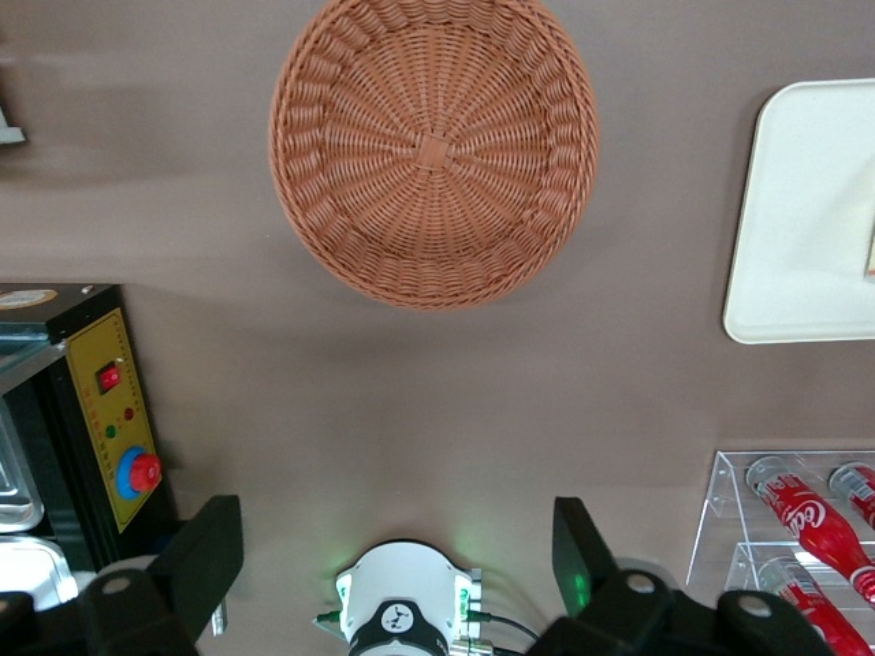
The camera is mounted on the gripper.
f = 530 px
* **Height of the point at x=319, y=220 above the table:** 3.5 centimeters
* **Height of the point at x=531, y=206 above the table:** 2.0 centimeters
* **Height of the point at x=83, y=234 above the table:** 0.0 centimeters
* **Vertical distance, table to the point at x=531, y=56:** 2.8 centimeters
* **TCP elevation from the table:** 42.2 centimeters
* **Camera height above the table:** 55.2 centimeters
